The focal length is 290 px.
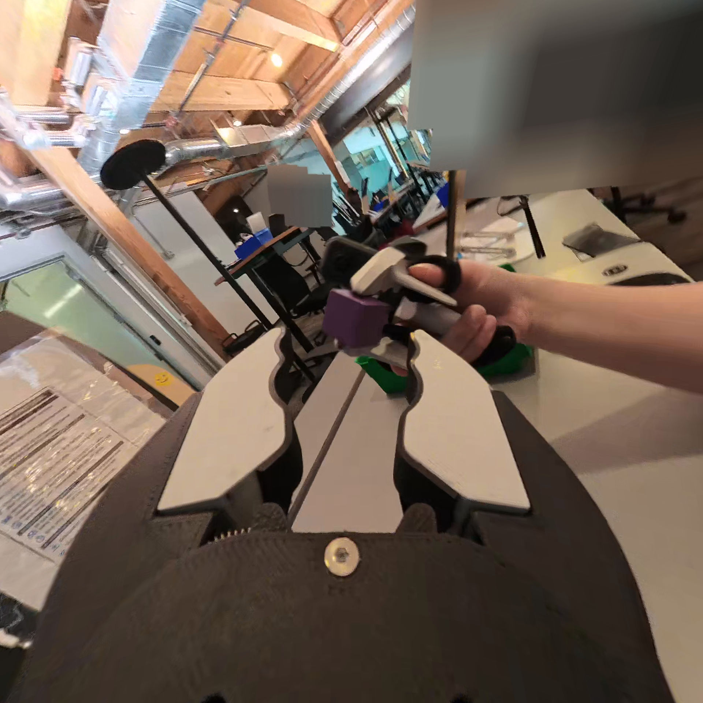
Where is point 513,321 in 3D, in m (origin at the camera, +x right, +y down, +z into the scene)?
(0.138, -0.025, 0.252)

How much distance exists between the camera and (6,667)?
262 millimetres

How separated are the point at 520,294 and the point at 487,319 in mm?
46

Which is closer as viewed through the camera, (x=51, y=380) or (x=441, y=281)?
(x=441, y=281)

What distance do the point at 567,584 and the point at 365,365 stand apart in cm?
52.7

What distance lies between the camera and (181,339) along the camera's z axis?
4588 millimetres

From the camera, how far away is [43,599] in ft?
0.955

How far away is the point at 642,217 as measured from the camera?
1858mm

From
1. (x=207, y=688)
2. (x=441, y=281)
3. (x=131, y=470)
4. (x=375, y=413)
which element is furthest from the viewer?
(x=375, y=413)

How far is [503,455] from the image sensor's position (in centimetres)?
7.2

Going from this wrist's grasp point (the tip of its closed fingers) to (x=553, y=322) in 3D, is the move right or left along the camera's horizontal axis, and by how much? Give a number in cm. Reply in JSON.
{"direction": "right", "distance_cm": 17.4}

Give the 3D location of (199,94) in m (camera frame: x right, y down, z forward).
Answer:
(-1.933, -3.271, 3.756)

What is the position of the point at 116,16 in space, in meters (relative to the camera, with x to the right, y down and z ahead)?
(-1.525, -2.176, 1.915)

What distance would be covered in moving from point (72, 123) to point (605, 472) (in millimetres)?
3858

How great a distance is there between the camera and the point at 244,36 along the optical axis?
3770mm

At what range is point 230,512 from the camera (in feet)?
0.202

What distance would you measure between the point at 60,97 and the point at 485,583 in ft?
12.646

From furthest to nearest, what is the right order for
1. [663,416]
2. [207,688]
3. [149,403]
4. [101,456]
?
1. [149,403]
2. [101,456]
3. [663,416]
4. [207,688]

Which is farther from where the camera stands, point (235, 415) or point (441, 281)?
point (441, 281)

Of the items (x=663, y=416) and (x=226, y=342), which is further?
(x=226, y=342)

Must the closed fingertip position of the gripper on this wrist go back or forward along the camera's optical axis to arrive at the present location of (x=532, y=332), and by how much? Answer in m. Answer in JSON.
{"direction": "forward", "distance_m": 0.116}

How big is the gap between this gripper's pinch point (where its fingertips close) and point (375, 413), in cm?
46.5

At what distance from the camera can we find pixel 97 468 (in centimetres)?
36.1

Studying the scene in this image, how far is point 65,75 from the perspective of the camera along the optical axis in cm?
209.9

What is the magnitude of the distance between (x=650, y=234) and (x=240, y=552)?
2.477 m

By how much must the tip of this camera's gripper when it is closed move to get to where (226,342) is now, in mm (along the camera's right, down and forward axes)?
(-1200, -77, 2681)

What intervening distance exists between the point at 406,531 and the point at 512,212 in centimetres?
144.0
